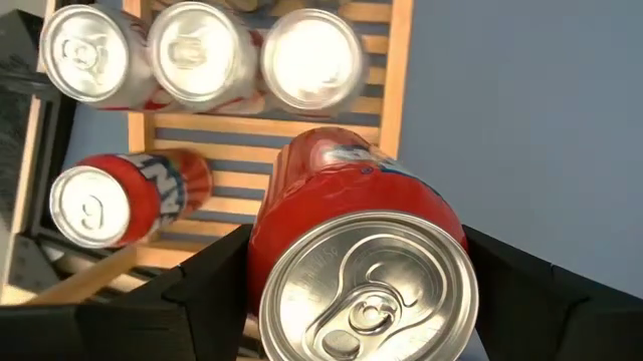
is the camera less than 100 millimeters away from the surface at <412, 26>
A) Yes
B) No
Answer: B
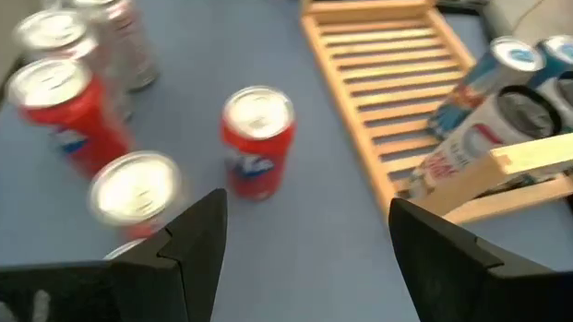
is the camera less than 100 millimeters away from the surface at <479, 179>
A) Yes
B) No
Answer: B
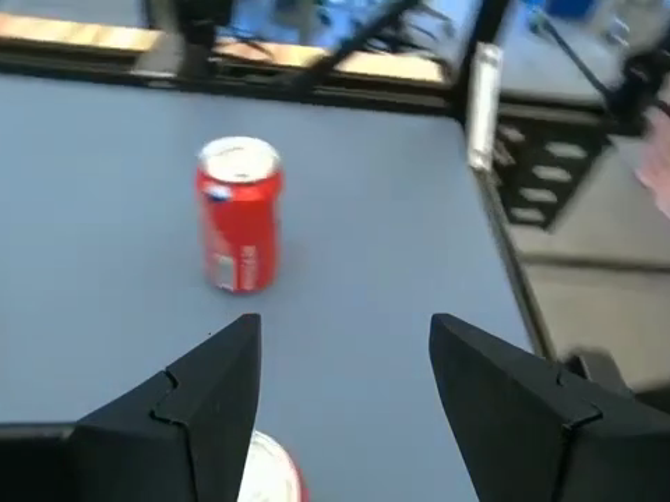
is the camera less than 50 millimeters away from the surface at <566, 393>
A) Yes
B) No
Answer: B
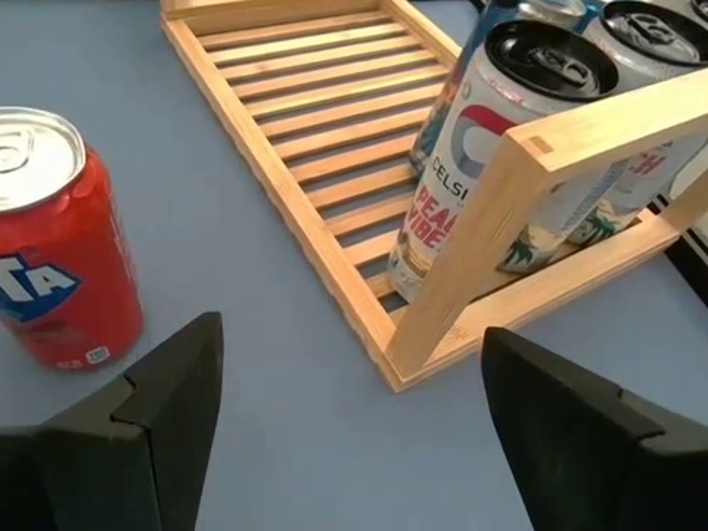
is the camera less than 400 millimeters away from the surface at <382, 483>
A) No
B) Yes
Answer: B
